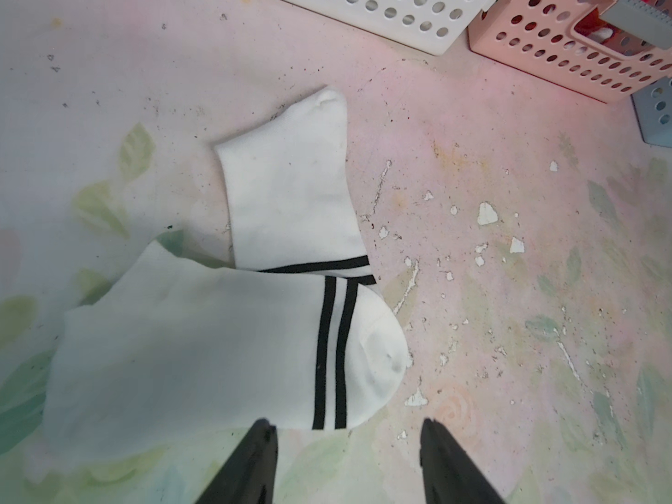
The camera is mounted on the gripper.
the white basket at pixel 419,9 horizontal side vs hand - Right
fingertip advance needed to reach the pink basket at pixel 526,35 - 236 millimeters
the pink basket at pixel 526,35 sideways distance from gripper - Right: 145 millimeters
